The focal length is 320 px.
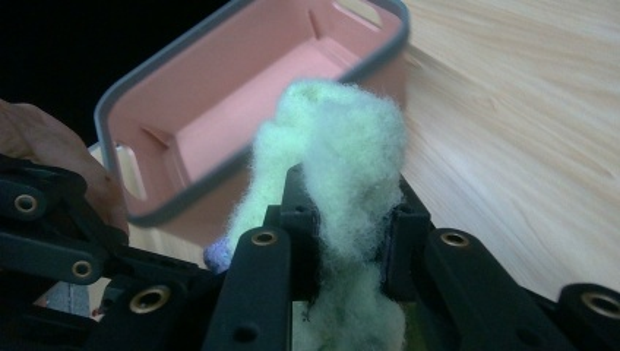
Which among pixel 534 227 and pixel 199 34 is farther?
pixel 199 34

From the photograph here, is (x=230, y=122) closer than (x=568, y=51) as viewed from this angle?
No

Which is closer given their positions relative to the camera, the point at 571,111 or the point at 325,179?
the point at 325,179

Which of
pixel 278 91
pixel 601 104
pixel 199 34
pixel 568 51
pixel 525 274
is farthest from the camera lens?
pixel 278 91

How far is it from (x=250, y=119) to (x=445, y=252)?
1.053 feet

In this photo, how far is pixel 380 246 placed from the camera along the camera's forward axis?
82mm

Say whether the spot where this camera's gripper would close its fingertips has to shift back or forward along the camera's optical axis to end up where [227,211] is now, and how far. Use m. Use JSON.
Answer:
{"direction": "forward", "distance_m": 0.147}

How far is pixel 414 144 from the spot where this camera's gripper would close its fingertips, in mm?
189

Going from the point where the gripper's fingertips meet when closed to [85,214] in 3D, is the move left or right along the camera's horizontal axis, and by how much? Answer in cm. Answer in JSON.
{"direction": "left", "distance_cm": 7.5}

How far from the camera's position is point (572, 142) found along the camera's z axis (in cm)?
23.5

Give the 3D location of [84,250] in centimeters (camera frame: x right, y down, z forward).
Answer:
(-6.3, 2.1, 8.9)

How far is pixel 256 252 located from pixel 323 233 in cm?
1.9

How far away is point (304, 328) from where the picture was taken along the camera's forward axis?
0.277ft

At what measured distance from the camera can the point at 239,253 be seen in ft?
0.22

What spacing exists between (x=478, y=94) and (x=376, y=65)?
11.6 centimetres

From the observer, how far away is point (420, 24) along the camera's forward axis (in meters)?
0.35

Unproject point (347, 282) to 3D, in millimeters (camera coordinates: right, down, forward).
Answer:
(10, 27, 80)

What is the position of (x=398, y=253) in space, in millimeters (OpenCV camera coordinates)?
(22, 19, 78)

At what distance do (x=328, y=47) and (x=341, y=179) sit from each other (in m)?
0.34

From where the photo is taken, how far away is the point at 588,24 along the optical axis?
0.28 m

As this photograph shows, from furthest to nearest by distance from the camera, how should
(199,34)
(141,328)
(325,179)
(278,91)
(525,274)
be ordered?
(278,91) > (199,34) > (525,274) > (325,179) > (141,328)

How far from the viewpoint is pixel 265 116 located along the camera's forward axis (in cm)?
35.7

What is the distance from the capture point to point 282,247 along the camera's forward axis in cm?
6.8

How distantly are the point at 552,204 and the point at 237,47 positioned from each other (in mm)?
332

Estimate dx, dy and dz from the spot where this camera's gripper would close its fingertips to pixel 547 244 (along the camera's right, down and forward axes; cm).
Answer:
(14.8, 3.9, 9.5)

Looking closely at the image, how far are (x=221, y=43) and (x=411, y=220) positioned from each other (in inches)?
13.28

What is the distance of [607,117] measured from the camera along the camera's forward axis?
0.774ft
